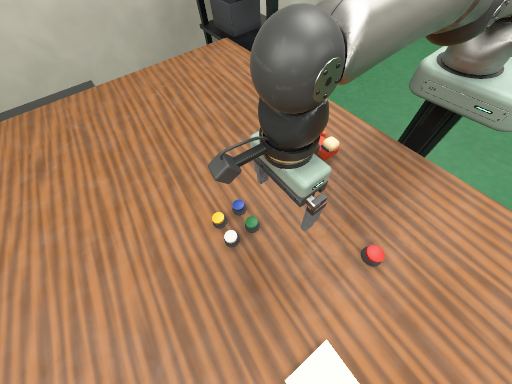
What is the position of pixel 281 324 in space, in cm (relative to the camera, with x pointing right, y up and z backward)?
(5.0, -25.9, -40.2)

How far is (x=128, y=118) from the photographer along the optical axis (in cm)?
79.1

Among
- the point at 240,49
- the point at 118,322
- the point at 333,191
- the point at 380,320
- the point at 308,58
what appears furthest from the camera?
the point at 240,49

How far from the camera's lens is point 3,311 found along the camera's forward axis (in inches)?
17.67

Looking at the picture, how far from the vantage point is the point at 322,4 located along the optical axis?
17.0cm

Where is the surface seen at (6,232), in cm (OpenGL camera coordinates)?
(-67.3, -10.9, -55.5)

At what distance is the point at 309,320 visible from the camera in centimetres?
40.2

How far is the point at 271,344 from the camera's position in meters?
0.39

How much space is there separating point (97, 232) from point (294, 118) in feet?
1.94

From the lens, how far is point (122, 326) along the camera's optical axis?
0.42m

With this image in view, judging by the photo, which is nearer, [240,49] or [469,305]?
[469,305]

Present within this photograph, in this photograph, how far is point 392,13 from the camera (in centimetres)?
16.9

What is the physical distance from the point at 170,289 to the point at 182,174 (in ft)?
1.05

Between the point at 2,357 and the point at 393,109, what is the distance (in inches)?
104.77

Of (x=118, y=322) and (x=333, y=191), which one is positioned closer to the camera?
(x=118, y=322)

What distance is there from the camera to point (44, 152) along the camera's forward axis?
28.29 inches

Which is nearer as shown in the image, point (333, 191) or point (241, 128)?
point (333, 191)

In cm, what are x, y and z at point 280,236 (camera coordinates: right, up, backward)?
(5.9, -10.8, -49.8)

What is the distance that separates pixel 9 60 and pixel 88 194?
2249 mm

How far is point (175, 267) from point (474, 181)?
2.07 meters

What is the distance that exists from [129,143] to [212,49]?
0.69 metres

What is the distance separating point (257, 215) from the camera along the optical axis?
1.746 feet

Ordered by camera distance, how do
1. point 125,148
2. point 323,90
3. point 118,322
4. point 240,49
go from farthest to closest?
1. point 240,49
2. point 125,148
3. point 118,322
4. point 323,90
